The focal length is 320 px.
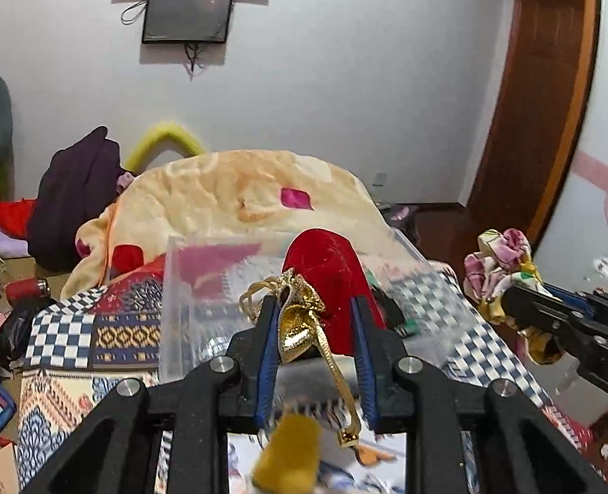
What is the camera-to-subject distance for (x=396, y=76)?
62.58 inches

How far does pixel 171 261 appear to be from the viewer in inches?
10.39

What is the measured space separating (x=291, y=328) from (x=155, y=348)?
0.223 m

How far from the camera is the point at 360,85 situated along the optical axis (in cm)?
156.1

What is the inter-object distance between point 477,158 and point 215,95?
1947 millimetres

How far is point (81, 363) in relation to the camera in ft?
0.760

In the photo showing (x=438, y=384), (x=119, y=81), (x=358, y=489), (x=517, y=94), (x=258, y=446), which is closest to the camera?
(x=438, y=384)

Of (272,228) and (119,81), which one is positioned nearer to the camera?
(272,228)

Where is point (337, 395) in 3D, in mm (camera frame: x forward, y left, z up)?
(246, -27, -126)

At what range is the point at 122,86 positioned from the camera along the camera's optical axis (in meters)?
1.159

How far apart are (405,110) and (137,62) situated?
1.538 meters

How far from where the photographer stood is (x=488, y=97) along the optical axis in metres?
1.868

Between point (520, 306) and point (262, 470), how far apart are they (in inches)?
7.36

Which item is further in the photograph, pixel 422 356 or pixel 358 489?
pixel 422 356

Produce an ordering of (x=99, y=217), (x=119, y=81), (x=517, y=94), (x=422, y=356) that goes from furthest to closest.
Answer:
1. (x=517, y=94)
2. (x=119, y=81)
3. (x=99, y=217)
4. (x=422, y=356)

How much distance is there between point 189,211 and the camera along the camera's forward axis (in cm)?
72.3

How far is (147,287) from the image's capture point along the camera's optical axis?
41.1 centimetres

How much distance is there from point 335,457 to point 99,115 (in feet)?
5.291

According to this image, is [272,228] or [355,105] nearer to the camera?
[272,228]

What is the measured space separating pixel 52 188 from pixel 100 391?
0.708 meters

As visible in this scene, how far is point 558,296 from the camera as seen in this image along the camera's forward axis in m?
0.142

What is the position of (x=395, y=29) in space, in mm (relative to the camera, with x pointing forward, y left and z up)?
(1413, -507, 1225)

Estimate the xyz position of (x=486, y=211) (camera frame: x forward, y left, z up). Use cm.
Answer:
(210.1, -138.6, 25.4)
